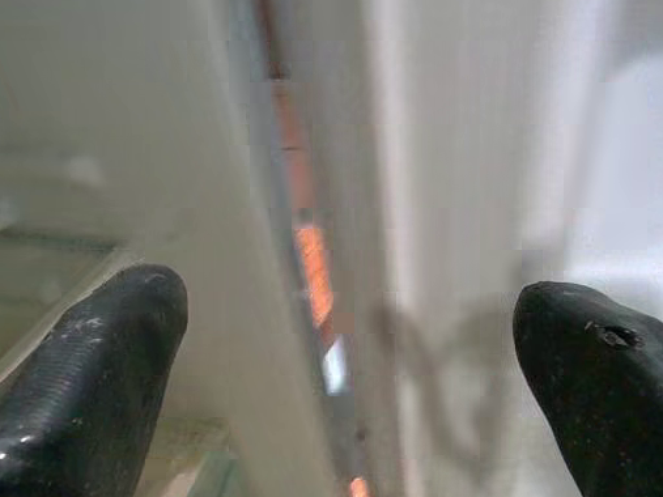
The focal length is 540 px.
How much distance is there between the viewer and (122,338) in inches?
2.83

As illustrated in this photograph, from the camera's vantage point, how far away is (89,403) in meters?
0.062

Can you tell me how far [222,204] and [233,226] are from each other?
0.046 feet

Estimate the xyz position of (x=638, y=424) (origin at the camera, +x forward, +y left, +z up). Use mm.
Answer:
(67, -39, -22)

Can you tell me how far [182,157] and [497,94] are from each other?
0.135m

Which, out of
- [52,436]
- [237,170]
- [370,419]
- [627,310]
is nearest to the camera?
[52,436]

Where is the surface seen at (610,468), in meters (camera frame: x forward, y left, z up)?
(0.071, -0.038, -0.030)

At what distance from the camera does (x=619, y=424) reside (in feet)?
0.230

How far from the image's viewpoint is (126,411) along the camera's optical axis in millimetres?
71

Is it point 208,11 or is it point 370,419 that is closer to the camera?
point 208,11

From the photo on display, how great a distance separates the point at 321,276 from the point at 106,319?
0.195 meters

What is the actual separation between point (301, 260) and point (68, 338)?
198mm

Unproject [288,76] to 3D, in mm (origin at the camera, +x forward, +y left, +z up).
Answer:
(197, 16, 63)

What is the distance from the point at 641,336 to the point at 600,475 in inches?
0.80

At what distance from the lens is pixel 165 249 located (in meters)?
0.280

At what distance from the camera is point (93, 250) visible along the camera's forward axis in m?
0.296

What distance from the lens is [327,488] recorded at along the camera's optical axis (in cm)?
42.9

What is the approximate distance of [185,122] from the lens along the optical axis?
0.735ft

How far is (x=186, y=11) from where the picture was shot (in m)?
0.195

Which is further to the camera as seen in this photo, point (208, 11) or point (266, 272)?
point (266, 272)

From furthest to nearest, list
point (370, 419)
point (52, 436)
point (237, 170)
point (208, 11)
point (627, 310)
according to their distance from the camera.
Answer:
point (370, 419)
point (237, 170)
point (208, 11)
point (627, 310)
point (52, 436)

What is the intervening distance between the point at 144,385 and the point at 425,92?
0.142 m

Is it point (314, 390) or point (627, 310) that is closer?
point (627, 310)
